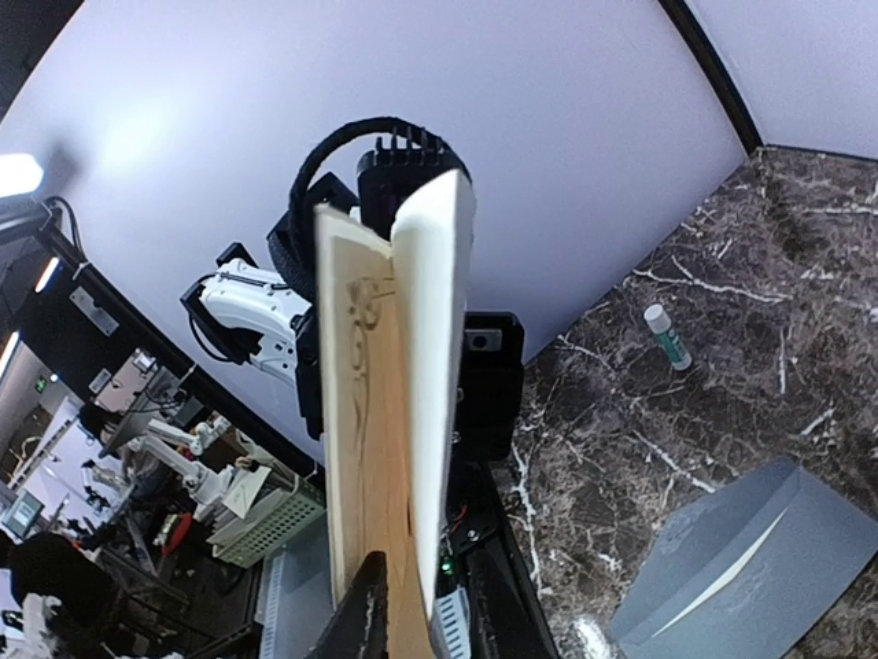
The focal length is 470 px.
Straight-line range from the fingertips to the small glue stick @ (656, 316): 45 cm.
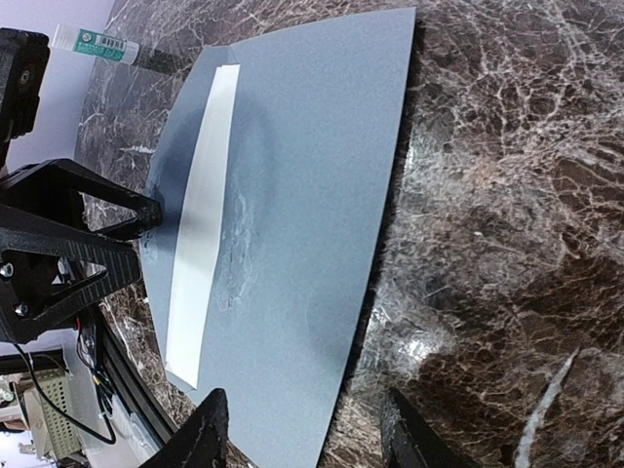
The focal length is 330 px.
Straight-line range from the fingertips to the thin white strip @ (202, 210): 12 cm.
